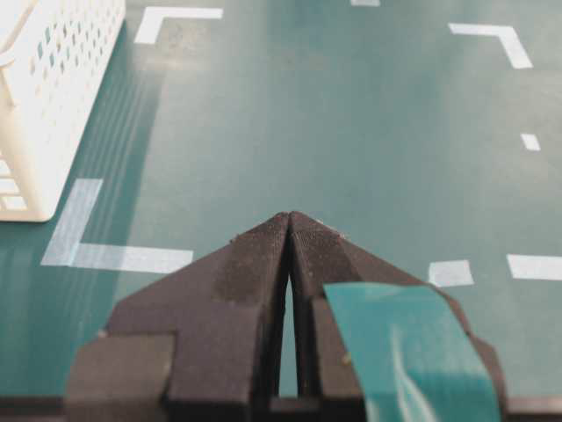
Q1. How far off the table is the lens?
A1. 26.8 cm

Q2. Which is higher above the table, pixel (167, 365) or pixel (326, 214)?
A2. Pixel (167, 365)

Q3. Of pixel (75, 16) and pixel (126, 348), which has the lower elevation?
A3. Pixel (75, 16)

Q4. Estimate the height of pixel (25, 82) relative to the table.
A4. 9.4 cm

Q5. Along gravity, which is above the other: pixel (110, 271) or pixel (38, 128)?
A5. Pixel (38, 128)

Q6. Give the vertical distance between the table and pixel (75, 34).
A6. 6.6 cm

